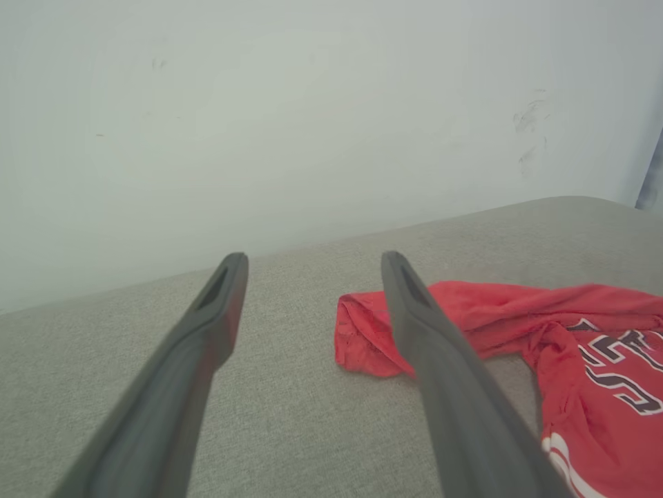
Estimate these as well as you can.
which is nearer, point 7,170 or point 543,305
point 543,305
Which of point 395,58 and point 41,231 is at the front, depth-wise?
point 41,231
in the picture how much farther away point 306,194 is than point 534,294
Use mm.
368 mm
